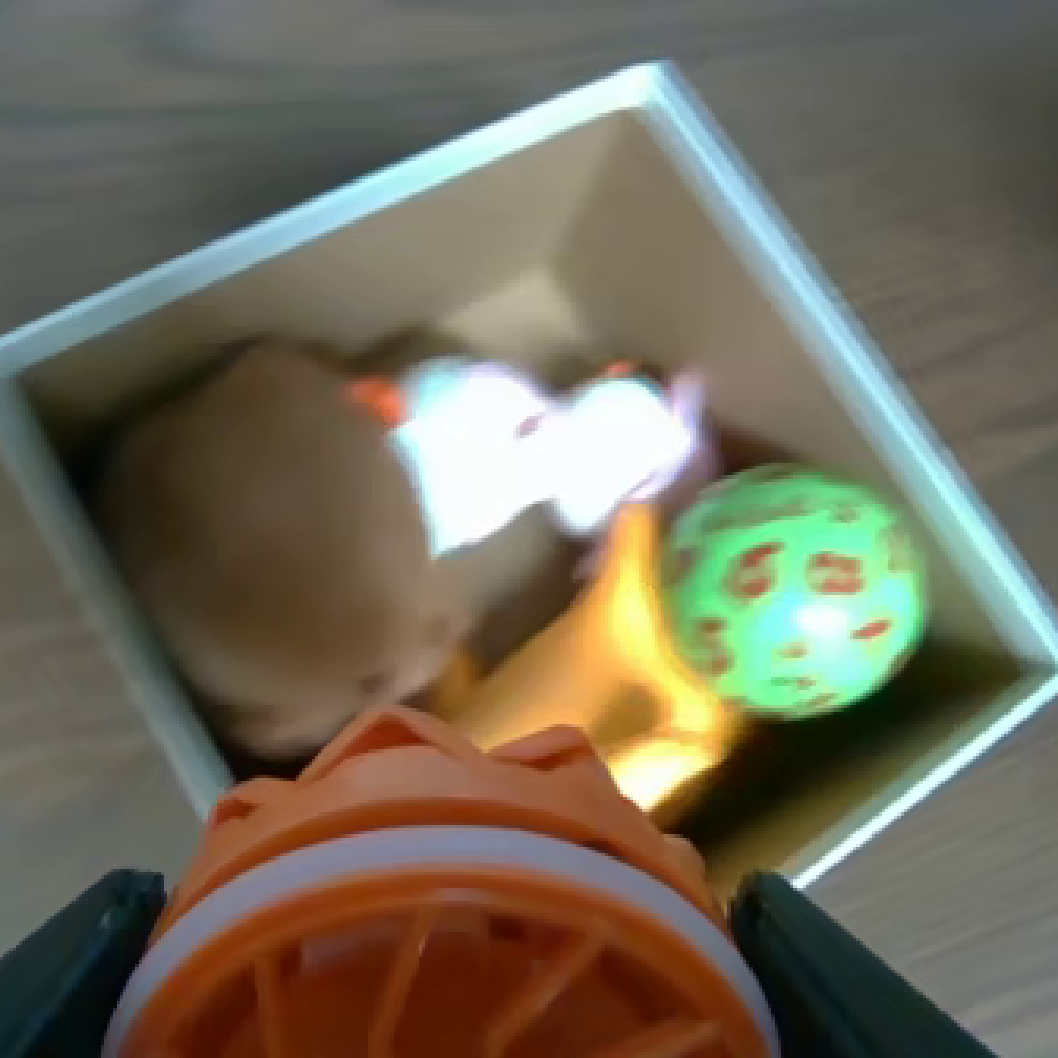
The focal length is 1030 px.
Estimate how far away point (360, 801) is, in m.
0.076
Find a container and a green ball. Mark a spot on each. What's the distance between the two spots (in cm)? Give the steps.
Container: pixel (577, 234), depth ≈ 32.3 cm
Green ball: pixel (791, 562), depth ≈ 23.9 cm
Gap across the image ≈ 11.1 cm
Depth gap = 32.3 − 23.9 = 8.4 cm
Total distance = √(gap across the image² + depth gap²) = √(11.1² + 8.4²) = 13.9 cm
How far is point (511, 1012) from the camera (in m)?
0.071
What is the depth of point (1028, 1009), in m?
0.320
